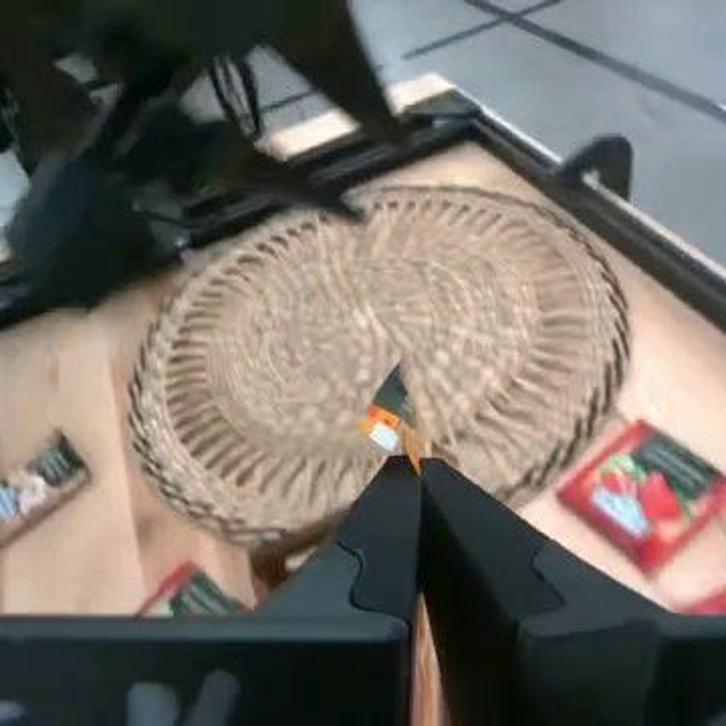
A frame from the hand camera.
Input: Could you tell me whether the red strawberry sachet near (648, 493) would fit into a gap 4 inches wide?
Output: yes
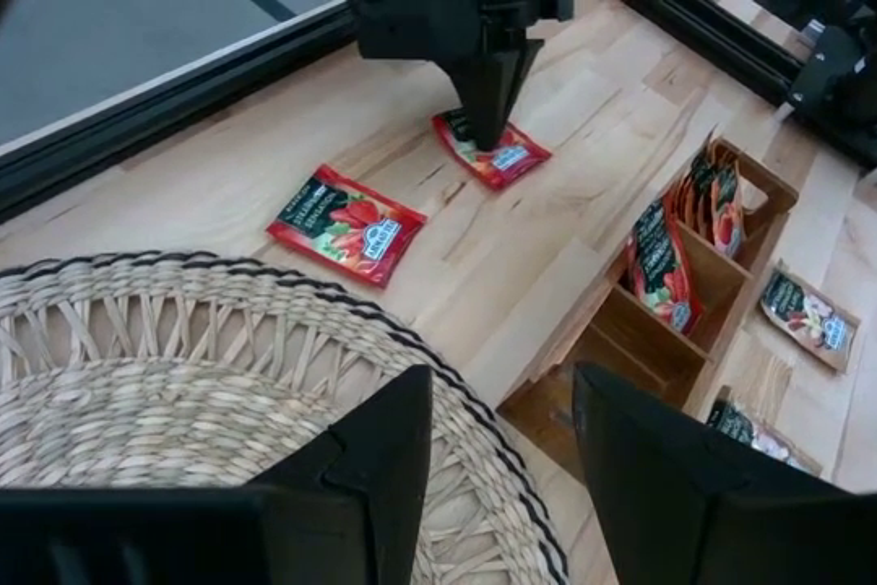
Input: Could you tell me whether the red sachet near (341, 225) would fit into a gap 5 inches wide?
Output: yes
